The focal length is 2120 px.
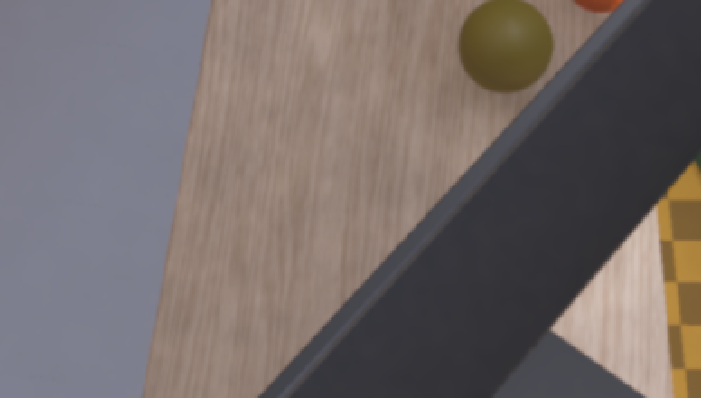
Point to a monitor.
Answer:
(485,321)

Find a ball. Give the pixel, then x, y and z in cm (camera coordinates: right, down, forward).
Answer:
(504,46), at (10.5, -10.4, 144.6)

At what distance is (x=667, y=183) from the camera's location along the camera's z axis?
52.37 inches

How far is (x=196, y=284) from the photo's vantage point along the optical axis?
1.41 m

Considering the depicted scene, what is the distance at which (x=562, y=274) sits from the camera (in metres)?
1.23

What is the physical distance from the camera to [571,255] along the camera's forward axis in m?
1.22

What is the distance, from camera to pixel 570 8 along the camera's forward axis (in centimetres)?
154.0
